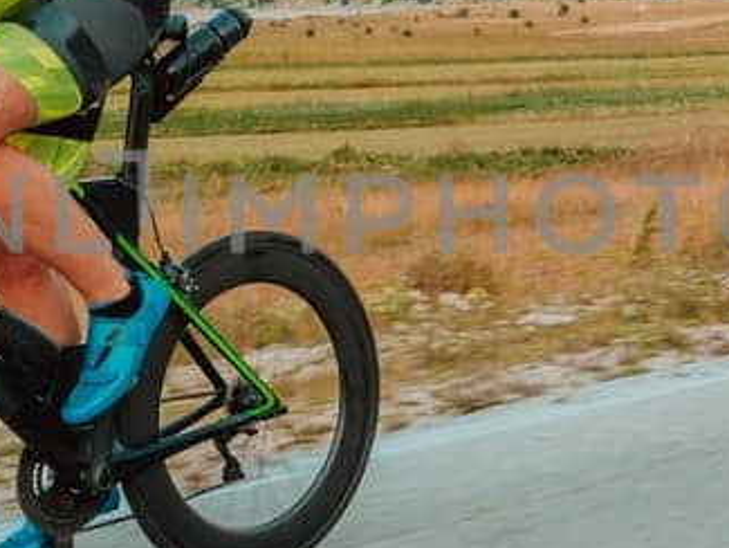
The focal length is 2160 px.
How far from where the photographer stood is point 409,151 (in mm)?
39729

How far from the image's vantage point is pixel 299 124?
4991cm

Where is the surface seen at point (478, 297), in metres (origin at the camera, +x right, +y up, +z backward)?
(0.61, -0.12, -11.57)

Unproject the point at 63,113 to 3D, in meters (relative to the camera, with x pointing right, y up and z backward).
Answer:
(-0.62, 0.33, -4.42)

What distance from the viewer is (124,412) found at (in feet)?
15.2

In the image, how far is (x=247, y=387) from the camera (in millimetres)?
5003

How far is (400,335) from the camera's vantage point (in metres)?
9.86

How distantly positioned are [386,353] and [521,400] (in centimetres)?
189

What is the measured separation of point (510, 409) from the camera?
7.08 meters

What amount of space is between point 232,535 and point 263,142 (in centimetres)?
3995

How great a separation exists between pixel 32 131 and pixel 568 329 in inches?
201

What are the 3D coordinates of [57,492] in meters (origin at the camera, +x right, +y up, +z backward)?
(-0.65, -0.46, -4.59)

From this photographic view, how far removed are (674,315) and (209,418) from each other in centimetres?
511

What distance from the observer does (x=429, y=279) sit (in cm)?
1217

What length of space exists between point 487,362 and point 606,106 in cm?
4116

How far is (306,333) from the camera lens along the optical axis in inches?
211

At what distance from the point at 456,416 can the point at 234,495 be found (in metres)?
2.11

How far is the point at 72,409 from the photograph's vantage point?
14.8 feet
